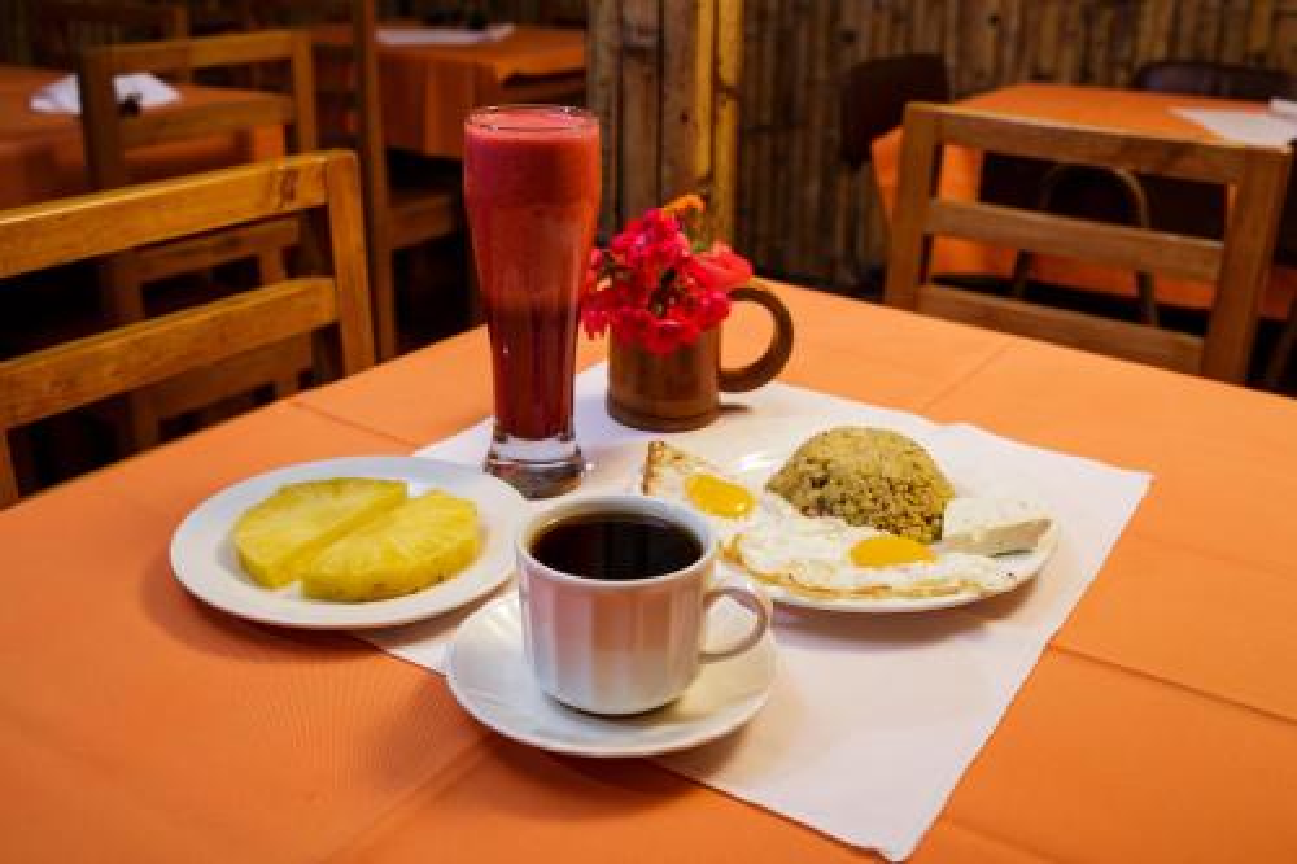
bigger object the plate of pineapple slices at [351, 543] | the tall drinking glass at [533, 278]:
the tall drinking glass
est. distance the breakfast plate at [787, 437] to the plate of pineapple slices at [351, 543]:
30.5 cm
the breakfast plate at [787, 437] span:
23.5 cm
